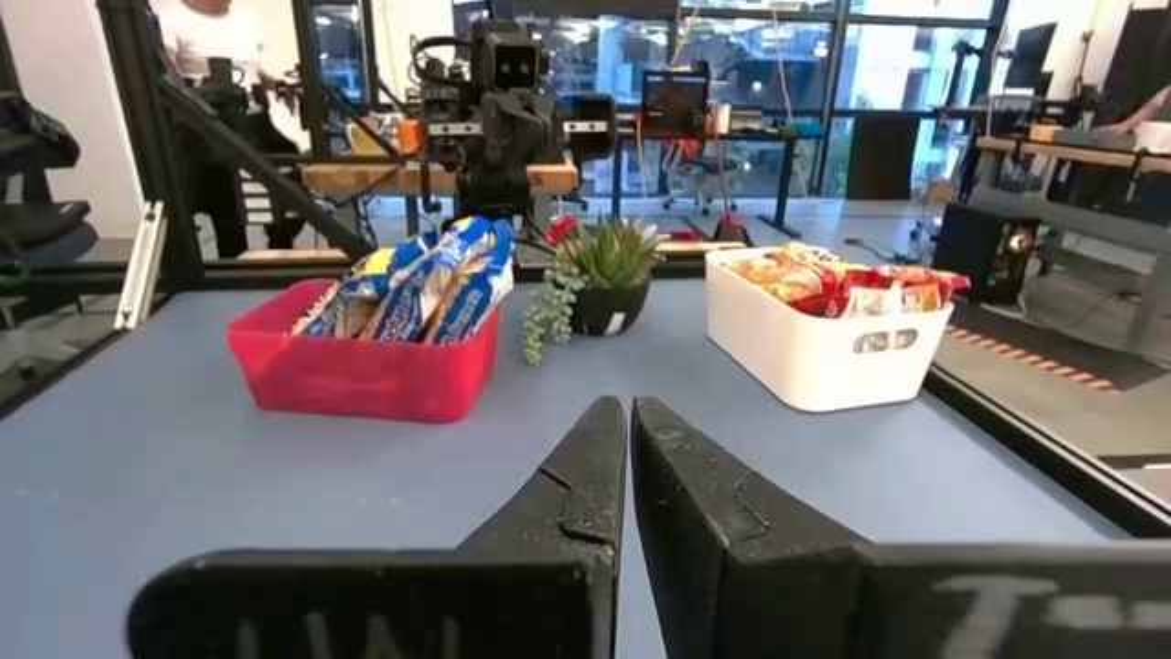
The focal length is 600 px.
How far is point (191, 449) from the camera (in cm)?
41.1
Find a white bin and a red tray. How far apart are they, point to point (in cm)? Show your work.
White bin: at (826, 348), depth: about 45.2 cm
Red tray: at (366, 374), depth: about 43.7 cm
Difference in the image plane: about 34.3 cm
Depth difference = 45.2 - 43.7 = 1.5 cm
Straight-line distance = sqrt(difference in the image plane^2 + depth difference^2) = sqrt(34.3^2 + 1.5^2) = 34.3 cm
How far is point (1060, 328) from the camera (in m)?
2.423
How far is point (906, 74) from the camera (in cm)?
401.4
